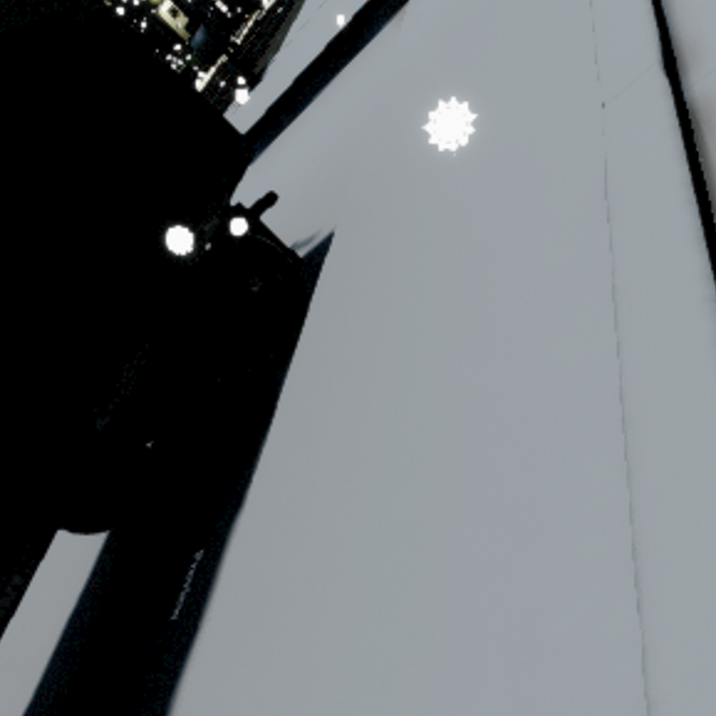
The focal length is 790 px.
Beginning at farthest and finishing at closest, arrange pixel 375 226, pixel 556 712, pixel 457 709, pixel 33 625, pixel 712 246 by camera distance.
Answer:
pixel 33 625
pixel 375 226
pixel 712 246
pixel 457 709
pixel 556 712

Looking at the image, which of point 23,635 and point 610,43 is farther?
point 23,635

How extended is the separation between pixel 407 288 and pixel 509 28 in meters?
3.01

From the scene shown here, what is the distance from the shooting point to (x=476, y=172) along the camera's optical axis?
533cm

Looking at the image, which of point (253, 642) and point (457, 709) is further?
point (253, 642)

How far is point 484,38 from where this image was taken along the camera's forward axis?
23.8 feet

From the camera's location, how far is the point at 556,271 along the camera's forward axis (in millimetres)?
3736

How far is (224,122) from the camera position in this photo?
8.27 m

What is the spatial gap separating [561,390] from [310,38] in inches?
612

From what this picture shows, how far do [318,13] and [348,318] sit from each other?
15341 mm

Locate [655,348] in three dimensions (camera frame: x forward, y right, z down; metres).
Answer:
(2.81, 1.04, -0.02)

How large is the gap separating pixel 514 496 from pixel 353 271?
333cm

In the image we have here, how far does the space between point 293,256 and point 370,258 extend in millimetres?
2460

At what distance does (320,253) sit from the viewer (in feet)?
28.7

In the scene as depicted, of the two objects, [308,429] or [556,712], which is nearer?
[556,712]

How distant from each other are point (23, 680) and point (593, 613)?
6.83 meters

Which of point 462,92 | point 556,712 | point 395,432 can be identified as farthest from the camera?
point 462,92

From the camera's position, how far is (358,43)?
50.8ft

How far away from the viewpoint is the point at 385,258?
5.62 m

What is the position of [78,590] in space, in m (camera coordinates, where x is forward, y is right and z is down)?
(7.76, -2.84, 2.37)

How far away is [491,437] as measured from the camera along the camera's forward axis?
3.25 metres

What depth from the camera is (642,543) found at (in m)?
2.24

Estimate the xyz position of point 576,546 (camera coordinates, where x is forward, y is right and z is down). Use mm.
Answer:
(2495, 706, 614)
